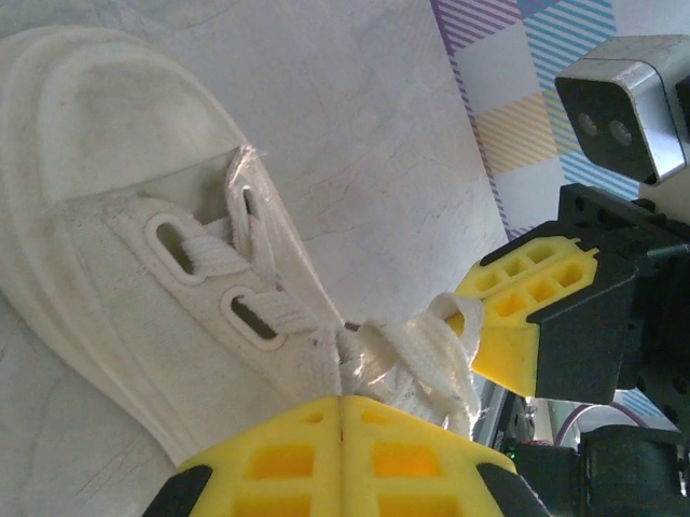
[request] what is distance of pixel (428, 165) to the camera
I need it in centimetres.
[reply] 40.0
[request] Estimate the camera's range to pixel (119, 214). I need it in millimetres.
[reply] 115
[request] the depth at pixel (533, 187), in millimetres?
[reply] 586
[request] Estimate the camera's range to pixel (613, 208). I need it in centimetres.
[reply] 17.1
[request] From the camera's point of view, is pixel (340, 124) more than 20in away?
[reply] No
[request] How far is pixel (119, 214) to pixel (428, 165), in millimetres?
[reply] 329
